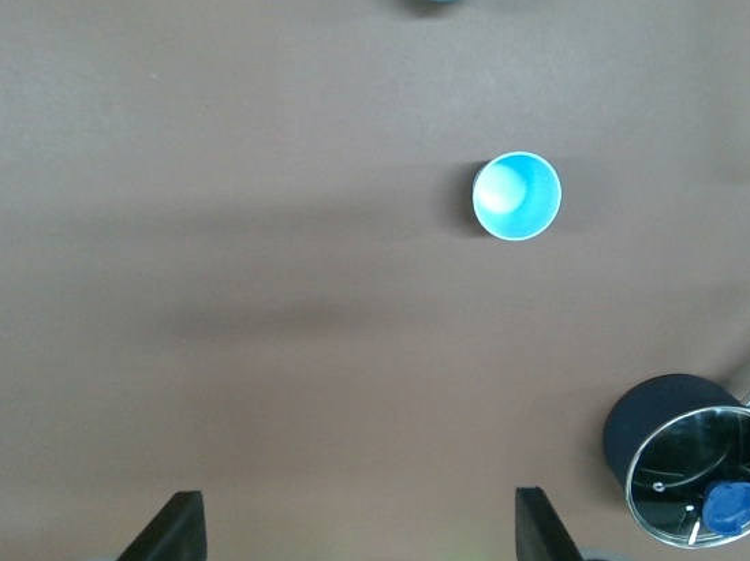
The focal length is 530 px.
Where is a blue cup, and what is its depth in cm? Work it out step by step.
Location: (517, 189)
Edge pixels: (517, 152), (517, 239)
Span in the image = 239 − 152 = 87 px
Actual span ≈ 8.1 cm
Distance = focal length × actual span / span in the image = 530 × 8.1 / 87 = 49.3 cm
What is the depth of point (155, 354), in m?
0.59
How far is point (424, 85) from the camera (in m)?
0.51
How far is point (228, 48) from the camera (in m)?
0.50
